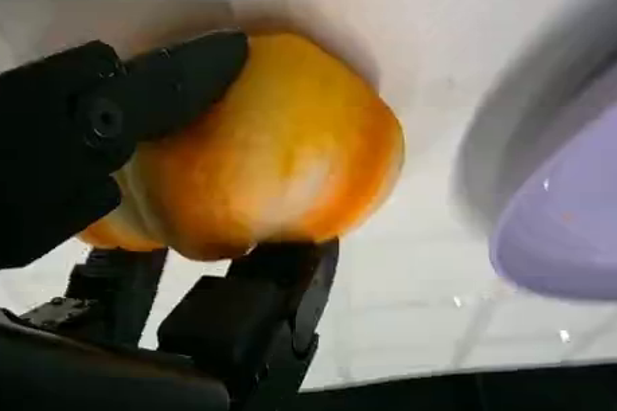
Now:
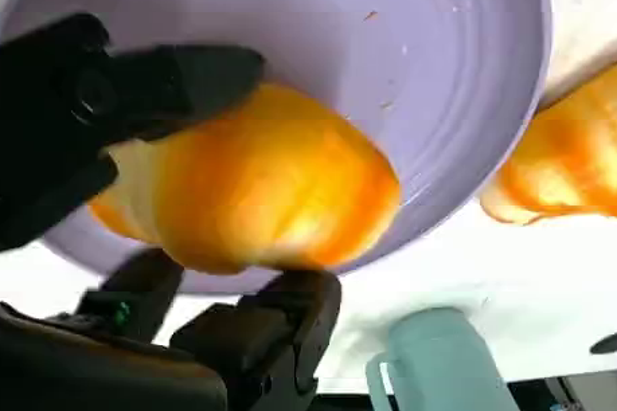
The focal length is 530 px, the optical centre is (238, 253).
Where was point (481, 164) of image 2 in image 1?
out of view
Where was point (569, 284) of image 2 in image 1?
out of view
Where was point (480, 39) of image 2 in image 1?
out of view
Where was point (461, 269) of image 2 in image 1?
out of view
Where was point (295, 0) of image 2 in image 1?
out of view
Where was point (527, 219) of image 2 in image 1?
out of view
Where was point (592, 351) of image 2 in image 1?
out of view
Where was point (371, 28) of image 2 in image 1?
out of view
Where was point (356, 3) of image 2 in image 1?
out of view
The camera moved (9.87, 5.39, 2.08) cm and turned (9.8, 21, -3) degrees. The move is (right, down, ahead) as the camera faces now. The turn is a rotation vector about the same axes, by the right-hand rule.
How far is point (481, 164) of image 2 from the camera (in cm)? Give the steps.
Same point in image 1: out of view, so can't triangulate
Depth: about 21.8 cm
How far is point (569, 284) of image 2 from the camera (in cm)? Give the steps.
Same point in image 1: out of view, so can't triangulate
Depth: about 37.9 cm
